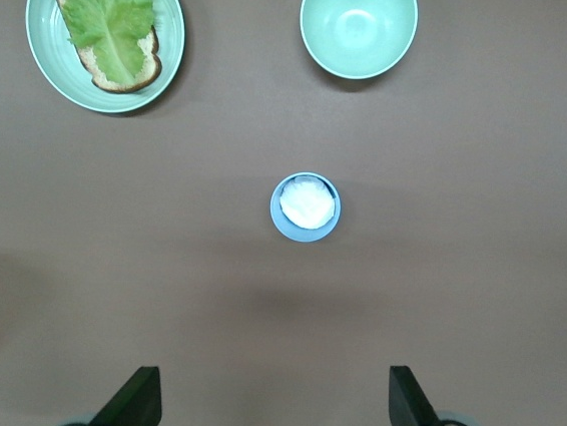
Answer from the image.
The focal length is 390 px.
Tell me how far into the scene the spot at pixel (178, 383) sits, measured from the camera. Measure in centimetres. 59.7 centimetres
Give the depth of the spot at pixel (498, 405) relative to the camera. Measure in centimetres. 56.5 centimetres
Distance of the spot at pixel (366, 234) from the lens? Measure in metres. 0.542 metres
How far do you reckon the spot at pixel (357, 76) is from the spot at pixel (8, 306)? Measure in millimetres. 606 millimetres
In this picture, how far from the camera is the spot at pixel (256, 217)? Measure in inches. 21.6 inches
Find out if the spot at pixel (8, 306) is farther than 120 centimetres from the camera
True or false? false
